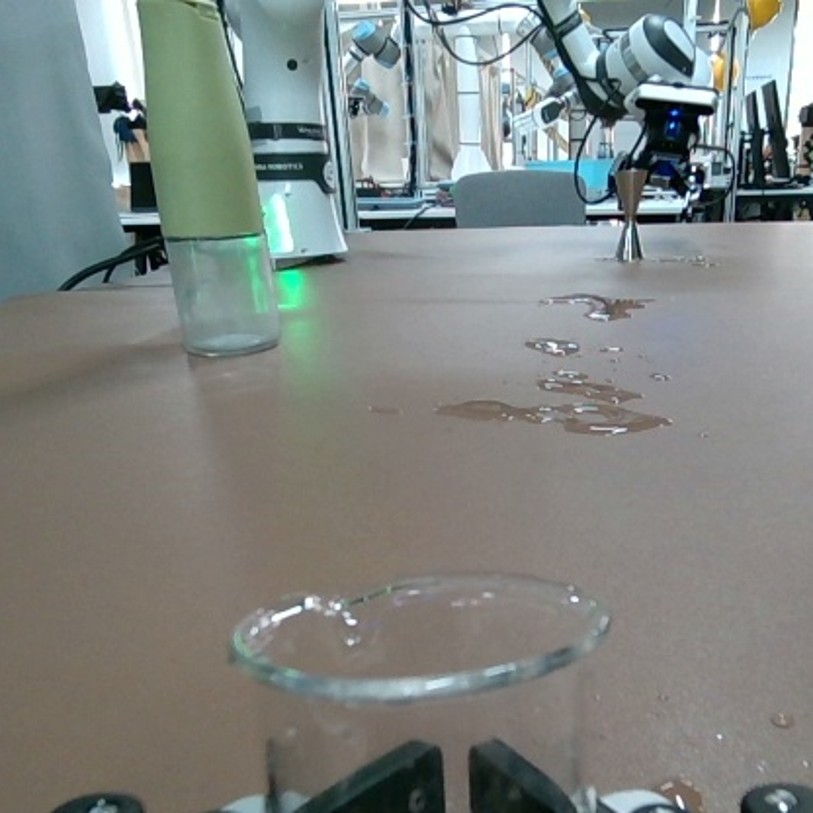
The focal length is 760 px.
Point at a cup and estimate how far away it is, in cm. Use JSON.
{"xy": [432, 796], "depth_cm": 9.7}
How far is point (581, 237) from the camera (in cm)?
137.2
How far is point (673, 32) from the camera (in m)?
0.978
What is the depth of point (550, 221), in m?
2.545
